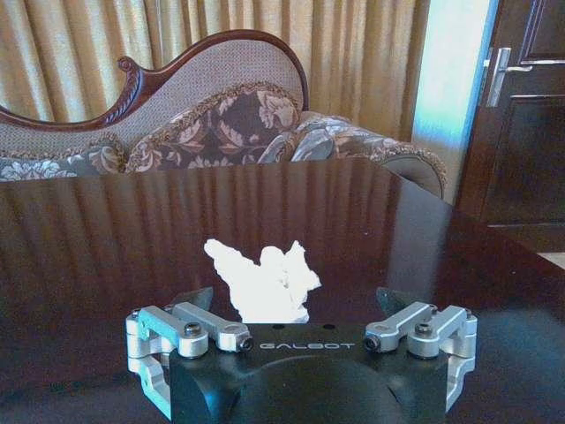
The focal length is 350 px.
(1) Find how much deeper the spot at <337, 101> is than the spot at <250, 91> in this image. I need it in meters. Leave out the unit.
Solution: 0.96
(2) Which is at less depth: the spot at <256, 122> or the spot at <89, 88>?
Solution: spot at <256, 122>
(3) What's the z-distance of the spot at <522, 143> from the camera, in meters? Leave out the unit.
Solution: 1.59
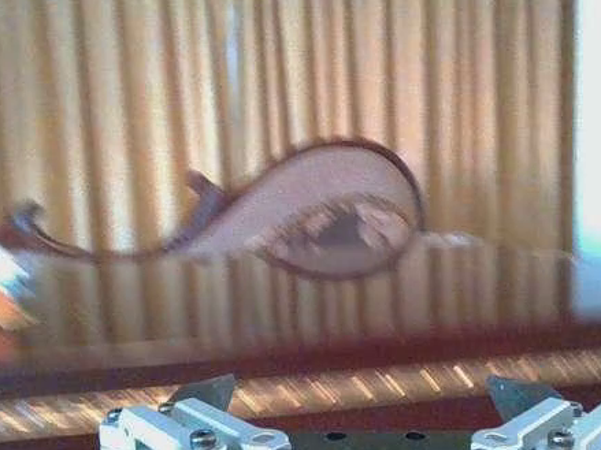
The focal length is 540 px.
(4) What's the z-distance of the spot at <69, 0> from the camera, in meters? Leave out the unit.
Solution: 2.33
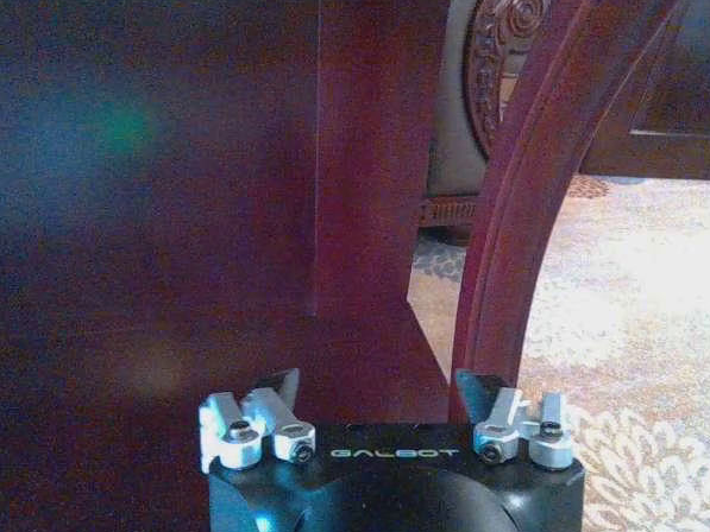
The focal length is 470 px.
(5) What's the z-distance of the spot at <181, 233> from the camera, in meters? Leave out the unit.
Solution: 0.71
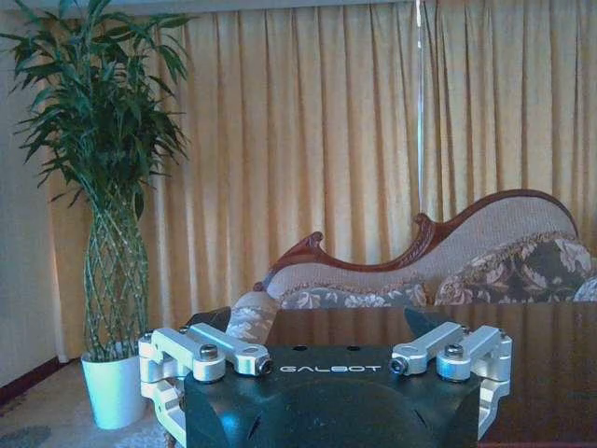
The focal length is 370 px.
(6) What's the z-distance of the spot at <478, 18> from the camera, in meters? Leave out the unit.
Solution: 2.41
